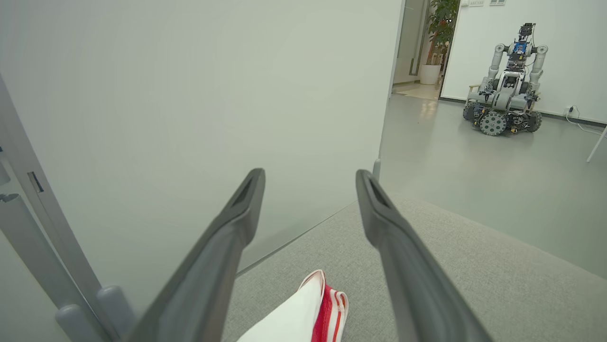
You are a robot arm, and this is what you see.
How far from the camera would you say the point at [173, 54] is?
[1] 69.9 cm
[2] 22.5 cm
[3] 12.7 cm
[4] 39.6 cm
[4]
Check whether the point at [427, 168] lies at a greater depth than the point at [474, 196].
[1] No
[2] Yes
[2]
Which is nearer to the camera, would you say: the point at [120, 249] or the point at [356, 18]?
[1] the point at [120, 249]
[2] the point at [356, 18]
[1]
Give me the range from the camera to the point at [55, 142].
[1] 32.9 cm
[2] 5.5 cm
[3] 10.0 cm
[4] 18.1 cm
[1]
